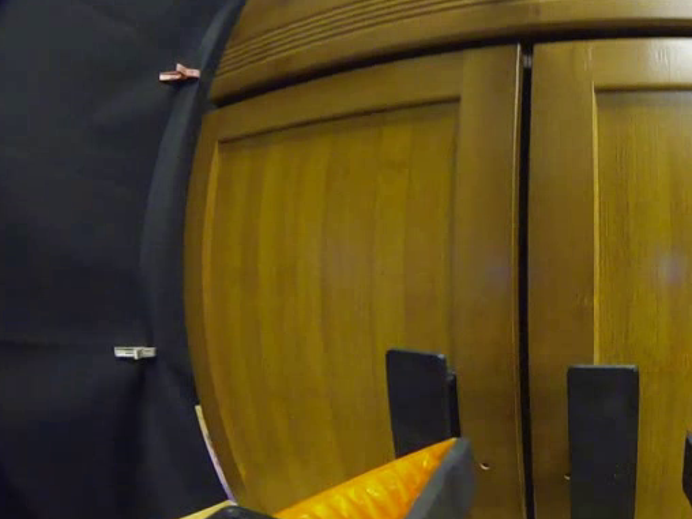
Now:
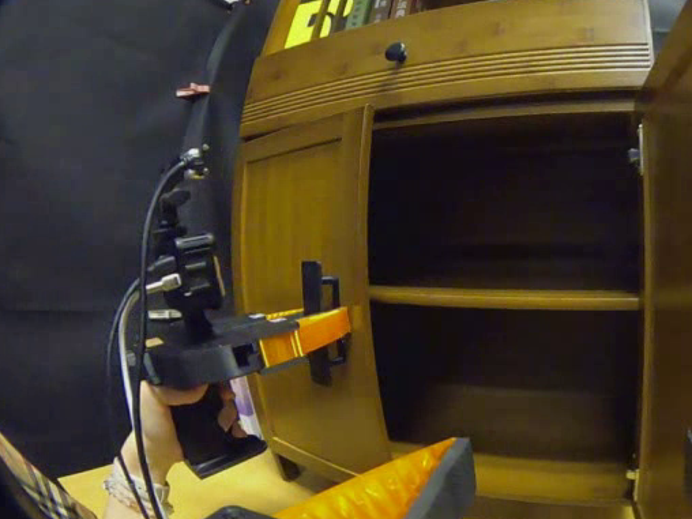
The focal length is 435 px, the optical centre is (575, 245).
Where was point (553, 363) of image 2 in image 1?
hidden
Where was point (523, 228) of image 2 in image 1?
hidden
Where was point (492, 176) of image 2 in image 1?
hidden
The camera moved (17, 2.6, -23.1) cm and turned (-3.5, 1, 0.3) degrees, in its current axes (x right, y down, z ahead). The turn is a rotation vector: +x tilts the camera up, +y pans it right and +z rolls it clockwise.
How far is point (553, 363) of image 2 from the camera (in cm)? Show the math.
Match in image 1: hidden, so can't triangulate
Depth by eye: about 78.9 cm
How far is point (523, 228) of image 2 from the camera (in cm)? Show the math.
Match in image 1: hidden, so can't triangulate
Depth by eye: about 75.5 cm
